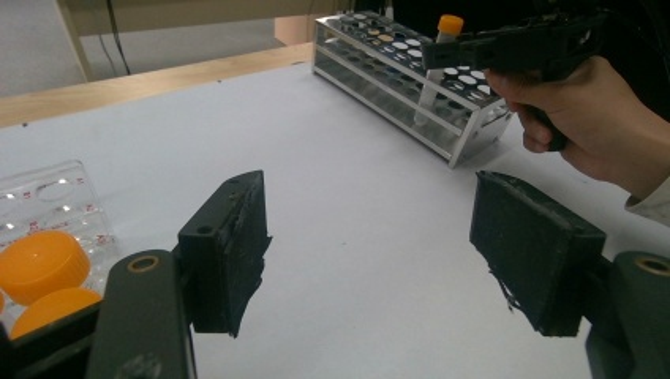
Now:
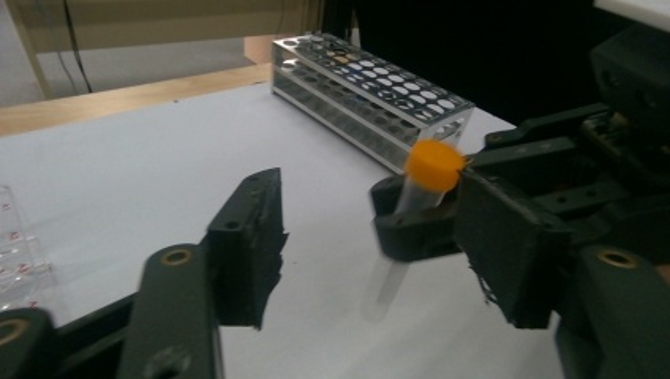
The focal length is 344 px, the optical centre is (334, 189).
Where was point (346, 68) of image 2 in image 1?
[390, 47]
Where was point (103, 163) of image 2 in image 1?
[154, 141]
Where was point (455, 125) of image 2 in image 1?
[505, 108]
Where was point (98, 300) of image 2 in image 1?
hidden
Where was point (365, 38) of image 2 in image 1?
[399, 17]
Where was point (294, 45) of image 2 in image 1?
[336, 23]
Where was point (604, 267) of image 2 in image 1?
on the gripper
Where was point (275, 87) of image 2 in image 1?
[316, 67]
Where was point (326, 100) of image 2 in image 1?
[369, 80]
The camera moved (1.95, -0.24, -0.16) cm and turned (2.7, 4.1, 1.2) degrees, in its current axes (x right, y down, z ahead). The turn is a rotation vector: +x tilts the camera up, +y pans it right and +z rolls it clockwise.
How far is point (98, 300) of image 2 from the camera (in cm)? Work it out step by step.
Same point in image 1: hidden, so can't triangulate
Estimated depth ≈ 22.4 cm
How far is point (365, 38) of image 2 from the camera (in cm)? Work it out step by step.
Same point in image 1: (399, 17)
Lens distortion: small
Without the rotation = (399, 17) rotated by (-2.7, -4.1, -1.2) degrees = (369, 37)
Disparity in x = 369 - 365 = 4 px, too small to triangulate
Estimated depth ≈ 147.8 cm
